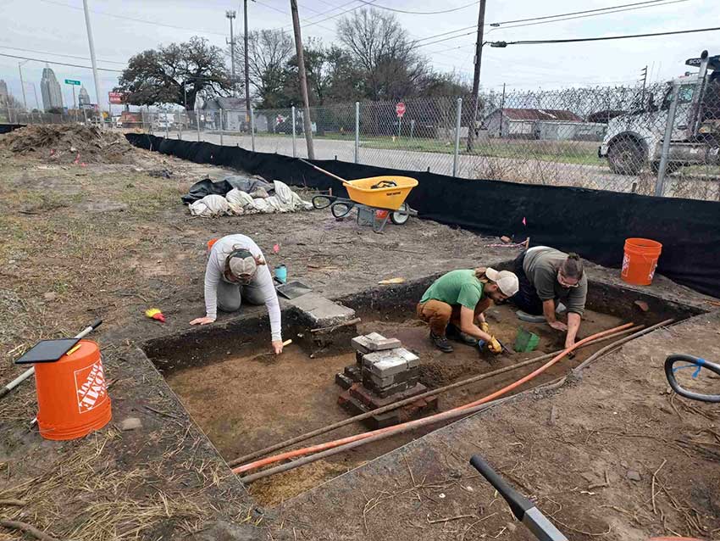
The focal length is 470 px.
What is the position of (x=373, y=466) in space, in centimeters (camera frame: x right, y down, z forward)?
(7, 102, 242)

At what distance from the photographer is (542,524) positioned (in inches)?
48.6

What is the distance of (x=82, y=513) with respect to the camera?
2.04m

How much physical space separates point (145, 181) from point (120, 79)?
44.1 m

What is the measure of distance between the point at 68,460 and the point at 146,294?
2.77 meters

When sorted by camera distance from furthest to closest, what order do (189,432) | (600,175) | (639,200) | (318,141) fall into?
1. (318,141)
2. (600,175)
3. (639,200)
4. (189,432)

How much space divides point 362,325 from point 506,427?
2.48 meters

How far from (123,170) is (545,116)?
1463 cm

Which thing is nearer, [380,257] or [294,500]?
[294,500]

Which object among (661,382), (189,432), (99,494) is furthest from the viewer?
(661,382)

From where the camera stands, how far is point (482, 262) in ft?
21.0

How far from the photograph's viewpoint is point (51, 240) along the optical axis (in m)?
6.88

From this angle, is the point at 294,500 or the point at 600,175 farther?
the point at 600,175

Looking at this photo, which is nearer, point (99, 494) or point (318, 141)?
point (99, 494)

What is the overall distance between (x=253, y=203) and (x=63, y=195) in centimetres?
498

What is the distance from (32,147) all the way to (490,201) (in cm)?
2074

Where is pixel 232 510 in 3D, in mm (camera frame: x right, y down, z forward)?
(-568, 1067, 2076)

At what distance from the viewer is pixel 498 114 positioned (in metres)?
8.69

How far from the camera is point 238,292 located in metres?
4.48

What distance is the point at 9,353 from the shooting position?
3.49m

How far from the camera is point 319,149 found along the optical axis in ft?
45.5

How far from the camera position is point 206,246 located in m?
7.04

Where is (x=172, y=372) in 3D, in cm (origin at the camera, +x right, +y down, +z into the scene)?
(-164, 89, 407)
